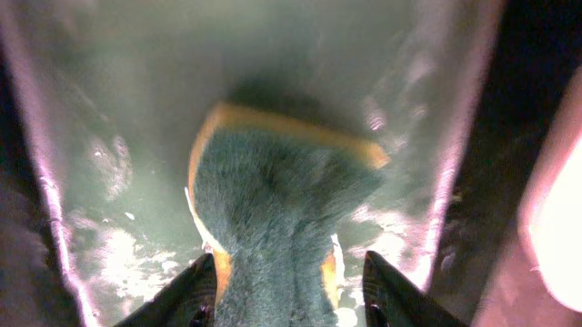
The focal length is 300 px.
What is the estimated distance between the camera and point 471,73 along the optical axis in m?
0.121

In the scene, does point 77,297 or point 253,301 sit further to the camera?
point 77,297

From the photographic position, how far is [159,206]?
129 millimetres

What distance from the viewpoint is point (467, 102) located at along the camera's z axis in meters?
0.125

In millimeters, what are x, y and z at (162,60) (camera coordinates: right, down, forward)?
(-48, -38, 108)

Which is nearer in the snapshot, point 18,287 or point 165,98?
point 165,98

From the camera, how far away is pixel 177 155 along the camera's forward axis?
0.122 m

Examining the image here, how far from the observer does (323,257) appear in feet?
0.385

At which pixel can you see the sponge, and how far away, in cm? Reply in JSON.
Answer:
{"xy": [273, 181], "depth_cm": 10.8}

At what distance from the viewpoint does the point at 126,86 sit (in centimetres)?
10.9

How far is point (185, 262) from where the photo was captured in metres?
0.141

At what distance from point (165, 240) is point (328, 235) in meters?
0.075

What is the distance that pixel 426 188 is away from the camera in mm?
140

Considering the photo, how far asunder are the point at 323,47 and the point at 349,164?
1.80 inches

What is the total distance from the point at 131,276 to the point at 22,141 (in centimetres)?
7.4

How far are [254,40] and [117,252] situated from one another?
113 millimetres

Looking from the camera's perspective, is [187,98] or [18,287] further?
[18,287]

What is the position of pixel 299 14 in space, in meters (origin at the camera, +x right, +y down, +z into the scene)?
(0.003, -0.054, 0.106)
